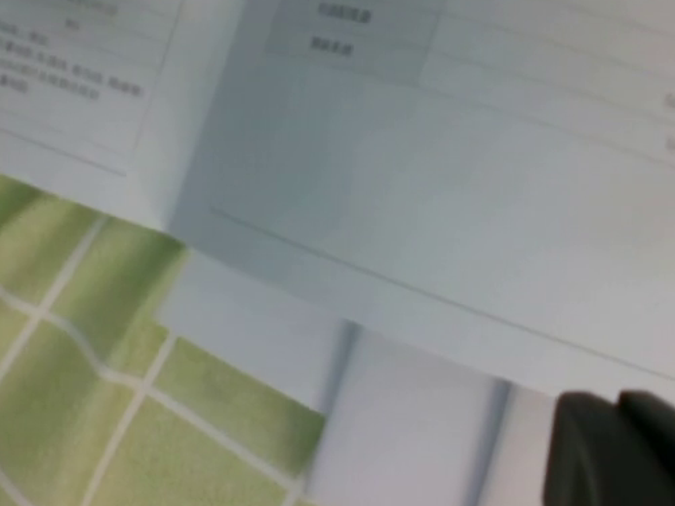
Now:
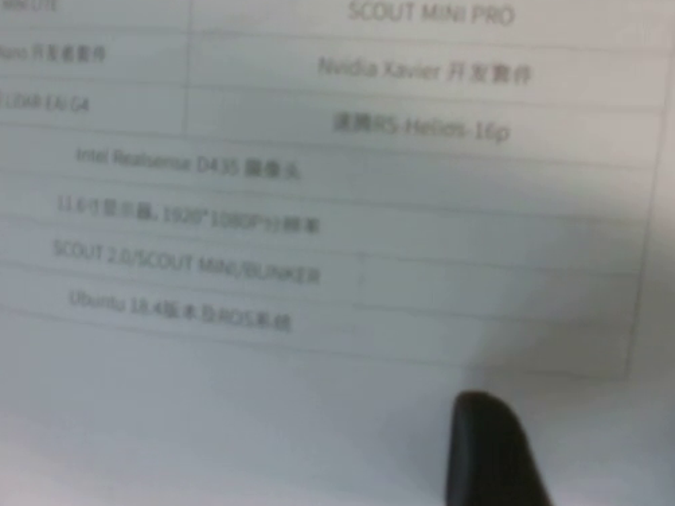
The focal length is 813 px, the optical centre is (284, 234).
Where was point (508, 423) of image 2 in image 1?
on the gripper
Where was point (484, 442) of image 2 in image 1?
on the gripper
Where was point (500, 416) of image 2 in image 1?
on the gripper
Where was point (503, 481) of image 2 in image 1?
on the gripper
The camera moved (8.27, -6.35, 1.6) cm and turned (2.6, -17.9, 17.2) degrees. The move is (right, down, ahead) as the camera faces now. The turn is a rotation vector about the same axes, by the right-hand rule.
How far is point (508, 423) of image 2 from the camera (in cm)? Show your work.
Match in image 1: it moves with the camera, so can't triangulate
Depth ≈ 10.4 cm
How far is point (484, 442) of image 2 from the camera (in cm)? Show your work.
Match in image 1: it moves with the camera, so can't triangulate
Depth ≈ 9.9 cm
